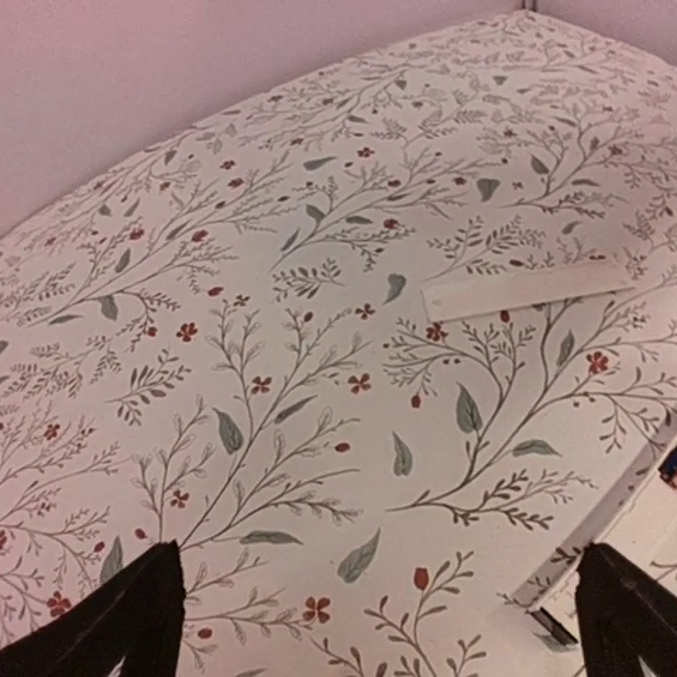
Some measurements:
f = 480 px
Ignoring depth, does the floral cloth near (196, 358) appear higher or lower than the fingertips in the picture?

The floral cloth near (196, 358) is higher in the picture.

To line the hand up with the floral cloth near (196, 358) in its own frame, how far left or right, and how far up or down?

You'd move 12.6 centimetres left and 6.4 centimetres down.

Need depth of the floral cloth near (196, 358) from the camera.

Somewhere near 31.2 centimetres.

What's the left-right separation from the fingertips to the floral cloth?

Looks like 12.6 centimetres left.

